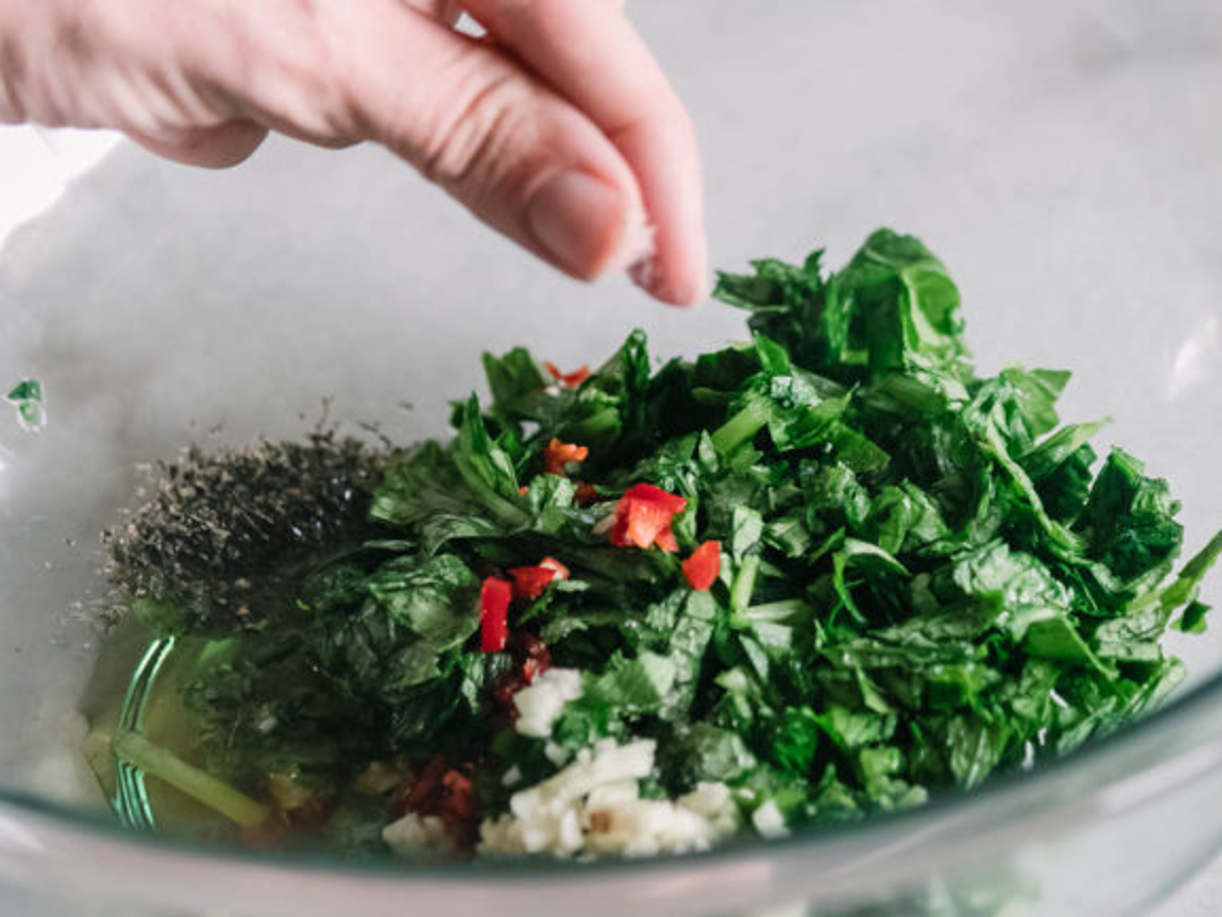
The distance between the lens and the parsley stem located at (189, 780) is 30.5 centimeters.
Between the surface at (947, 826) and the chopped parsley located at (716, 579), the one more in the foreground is the surface at (947, 826).
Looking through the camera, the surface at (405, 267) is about 38.2 centimeters away.
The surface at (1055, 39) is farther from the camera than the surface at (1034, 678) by 10.2 centimeters.
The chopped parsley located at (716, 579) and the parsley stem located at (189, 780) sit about 8.5 centimeters from each other.
